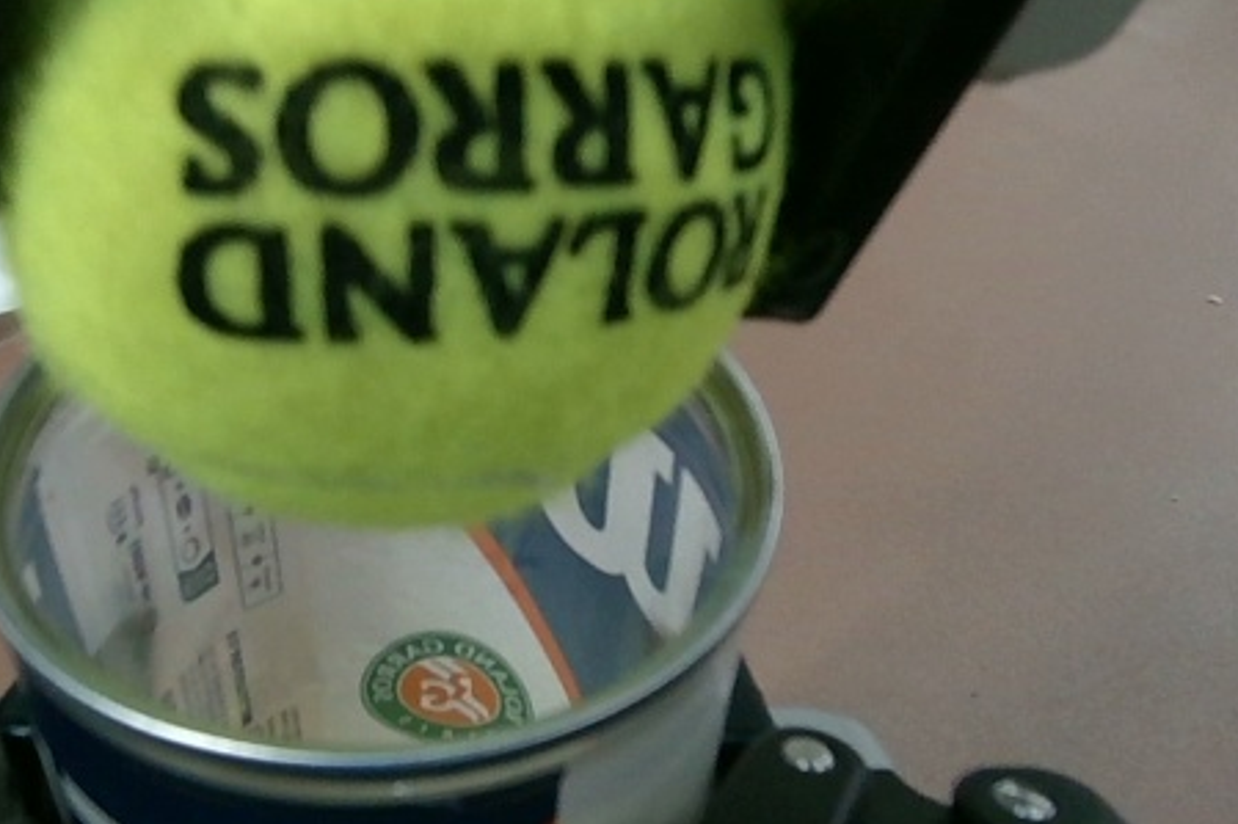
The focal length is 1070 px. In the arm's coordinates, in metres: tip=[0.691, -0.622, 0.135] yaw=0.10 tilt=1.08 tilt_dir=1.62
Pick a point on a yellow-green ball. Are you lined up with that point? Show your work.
Yellow-green ball: pixel (401, 103)
Where the gripper would land if lowered vertically: (404, 672)
Error right in the picture ≈ -0.002 m
Error up in the picture ≈ -0.035 m (as if seen from straight overhead; perspective puts the point's pixel above the landing spot)
Picture right, in the arm's axes = (cos(yaw), sin(yaw)) = (cos(0.10), sin(0.10)) = (0.995, 0.100)
Picture up, in the arm's axes = (-sin(yaw), cos(yaw)) = (-0.100, 0.995)
Move = error right × picture right + error up × picture up = -0.002 × (0.995, 0.100) + (-0.035) × (-0.100, 0.995) = (0.002, -0.035) m
New position = tip + move = (0.691, -0.622) + (0.002, -0.035) = (0.693, -0.657) m
Length of the move = √(0.002² + (-0.035)²) = 0.035 m
Lined up (within 0.02 m)? 0.035 ≥ 0.02, so no
